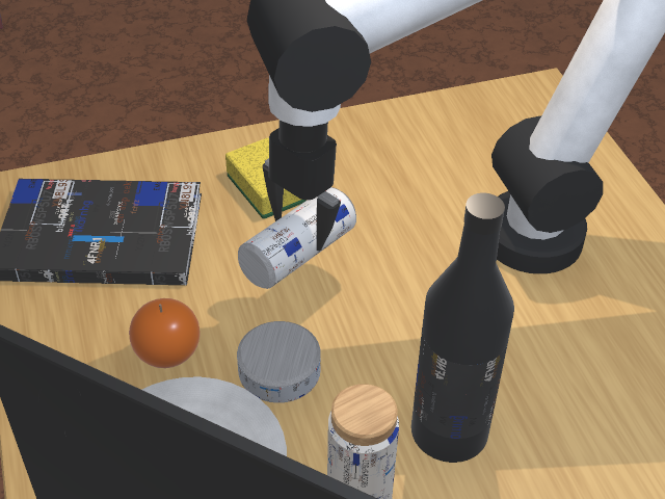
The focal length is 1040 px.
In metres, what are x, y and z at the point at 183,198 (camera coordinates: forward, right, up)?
(1.229, -0.177, 0.061)

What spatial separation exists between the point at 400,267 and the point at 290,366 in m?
0.212

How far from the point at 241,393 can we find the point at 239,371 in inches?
0.97

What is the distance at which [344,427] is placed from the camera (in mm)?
852

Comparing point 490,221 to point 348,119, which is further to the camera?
point 348,119

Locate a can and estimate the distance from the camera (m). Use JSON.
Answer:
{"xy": [291, 241], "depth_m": 1.051}

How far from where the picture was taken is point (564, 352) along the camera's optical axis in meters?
1.096

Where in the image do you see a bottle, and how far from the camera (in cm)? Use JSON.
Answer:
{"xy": [463, 341], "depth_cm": 87.1}

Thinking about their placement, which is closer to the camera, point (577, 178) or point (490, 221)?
point (490, 221)

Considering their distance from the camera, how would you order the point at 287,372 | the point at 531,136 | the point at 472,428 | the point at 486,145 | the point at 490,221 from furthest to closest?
1. the point at 486,145
2. the point at 531,136
3. the point at 287,372
4. the point at 472,428
5. the point at 490,221

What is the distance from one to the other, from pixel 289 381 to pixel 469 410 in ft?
0.611

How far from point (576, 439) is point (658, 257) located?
28.4cm

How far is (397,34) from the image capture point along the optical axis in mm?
913

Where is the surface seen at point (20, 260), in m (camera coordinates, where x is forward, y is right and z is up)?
(1.154, -0.350, -0.012)

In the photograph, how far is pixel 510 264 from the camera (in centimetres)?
117.3

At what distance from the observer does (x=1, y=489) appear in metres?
1.836

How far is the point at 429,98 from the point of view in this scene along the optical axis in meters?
1.403

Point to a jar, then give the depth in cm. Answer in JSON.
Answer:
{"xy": [364, 440], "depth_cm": 85.0}

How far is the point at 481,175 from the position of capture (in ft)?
4.245

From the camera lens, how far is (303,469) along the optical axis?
1.542 feet
